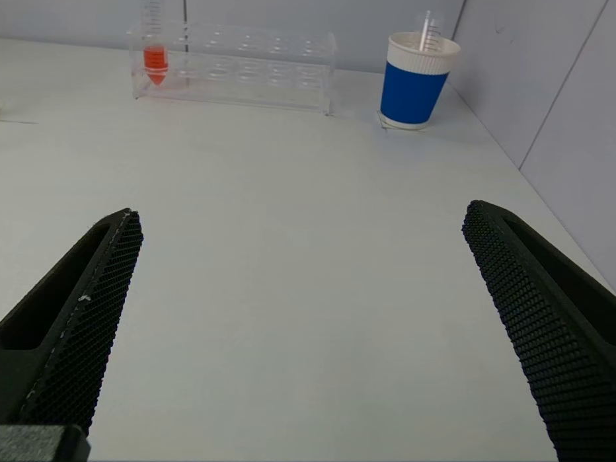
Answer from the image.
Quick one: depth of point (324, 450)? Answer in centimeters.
21.0 cm or so.

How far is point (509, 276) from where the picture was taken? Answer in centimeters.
Roughly 10.5 cm.

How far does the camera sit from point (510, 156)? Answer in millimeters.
Roughly 493 mm from the viewpoint.

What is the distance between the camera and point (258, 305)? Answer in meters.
It's about 0.277 m away.

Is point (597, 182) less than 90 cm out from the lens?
yes

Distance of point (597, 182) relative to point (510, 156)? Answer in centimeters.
About 13.3 cm apart.

